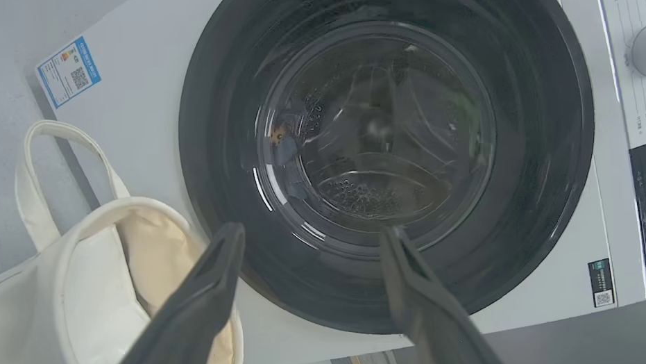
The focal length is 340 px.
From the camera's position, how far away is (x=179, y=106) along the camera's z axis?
0.45 metres

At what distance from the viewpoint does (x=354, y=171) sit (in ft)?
1.61

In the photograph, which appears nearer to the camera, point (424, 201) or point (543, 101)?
point (543, 101)

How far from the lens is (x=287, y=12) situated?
1.342ft

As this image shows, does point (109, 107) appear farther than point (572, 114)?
Yes

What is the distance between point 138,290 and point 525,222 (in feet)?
1.80

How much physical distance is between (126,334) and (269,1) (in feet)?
1.61

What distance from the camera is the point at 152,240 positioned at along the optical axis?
19.12 inches

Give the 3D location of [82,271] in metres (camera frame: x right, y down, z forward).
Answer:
(-0.306, 0.114, 0.422)

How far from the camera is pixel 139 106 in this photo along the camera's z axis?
50.0 cm

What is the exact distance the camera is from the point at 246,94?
0.45 m

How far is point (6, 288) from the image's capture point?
12.54 inches

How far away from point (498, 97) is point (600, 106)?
0.11 m

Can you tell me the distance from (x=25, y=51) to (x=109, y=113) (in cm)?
21.5

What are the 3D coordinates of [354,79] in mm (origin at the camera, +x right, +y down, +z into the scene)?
(42, -134, 454)

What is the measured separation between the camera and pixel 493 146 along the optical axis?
41.4cm

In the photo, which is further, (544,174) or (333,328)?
(333,328)

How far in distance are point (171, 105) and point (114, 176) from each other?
0.13 meters

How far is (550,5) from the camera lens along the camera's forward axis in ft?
1.12

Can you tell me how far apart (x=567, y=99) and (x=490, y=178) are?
0.12 meters

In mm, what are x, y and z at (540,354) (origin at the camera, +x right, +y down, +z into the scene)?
(923, 734, 1389)
